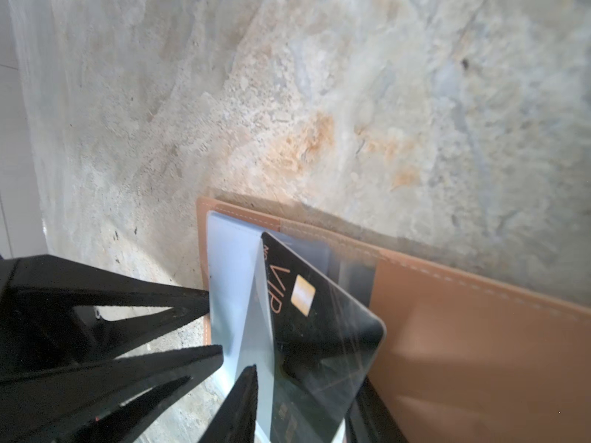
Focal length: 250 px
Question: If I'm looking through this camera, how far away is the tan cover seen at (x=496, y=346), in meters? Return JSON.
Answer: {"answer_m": 0.067}

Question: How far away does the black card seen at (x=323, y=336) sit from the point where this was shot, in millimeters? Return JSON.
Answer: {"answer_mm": 80}

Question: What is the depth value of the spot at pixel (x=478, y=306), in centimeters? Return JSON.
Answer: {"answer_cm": 6.8}

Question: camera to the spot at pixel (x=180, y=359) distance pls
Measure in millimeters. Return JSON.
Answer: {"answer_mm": 120}

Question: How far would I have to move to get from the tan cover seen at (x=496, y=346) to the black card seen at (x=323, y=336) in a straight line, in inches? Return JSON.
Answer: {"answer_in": 2.0}

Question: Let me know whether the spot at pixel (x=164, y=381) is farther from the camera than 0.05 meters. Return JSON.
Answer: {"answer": true}

